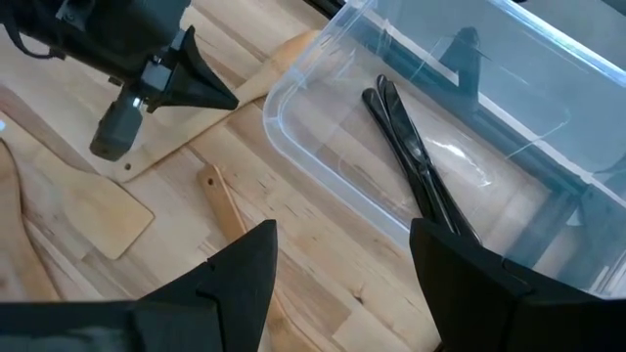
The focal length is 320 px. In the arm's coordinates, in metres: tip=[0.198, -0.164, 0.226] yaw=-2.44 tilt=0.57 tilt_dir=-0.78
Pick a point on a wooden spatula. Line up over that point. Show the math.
Wooden spatula: pixel (24, 280)
Where the gripper would land: (341, 239)
Offset right in the image ≈ -0.341 m
Offset up in the image ≈ -0.044 m
Image right, in the arm's axes = (cos(yaw), sin(yaw)) = (cos(-2.44), sin(-2.44)) = (-0.764, -0.645)
Image up, in the arm's axes = (-sin(yaw), cos(yaw)) = (0.645, -0.764)
Move = offset right · image right + offset up · image up = -0.341 · (-0.764, -0.645) + (-0.044) · (0.645, -0.764) = (0.232, 0.254) m
Goal = tip + move = (0.198, -0.164) + (0.232, 0.254) = (0.430, 0.090) m
Length of the move = √(0.232² + 0.254²) = 0.344 m
Lined up to begin with (within 0.02 m)? 0.344 ≥ 0.02, so no
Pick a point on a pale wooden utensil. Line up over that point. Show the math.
Pale wooden utensil: pixel (161, 146)
Where the gripper would land: (341, 239)
Offset right in the image ≈ -0.206 m
Offset up in the image ≈ 0.105 m
Image right, in the arm's axes = (cos(yaw), sin(yaw)) = (cos(-2.44), sin(-2.44)) = (-0.764, -0.645)
Image up, in the arm's axes = (-sin(yaw), cos(yaw)) = (0.645, -0.764)
Move = offset right · image right + offset up · image up = -0.206 · (-0.764, -0.645) + 0.105 · (0.645, -0.764) = (0.225, 0.053) m
Goal = tip + move = (0.198, -0.164) + (0.225, 0.053) = (0.423, -0.111) m
Length of the move = √(0.225² + 0.053²) = 0.231 m
Lined up to begin with (within 0.02 m)? 0.231 ≥ 0.02, so no
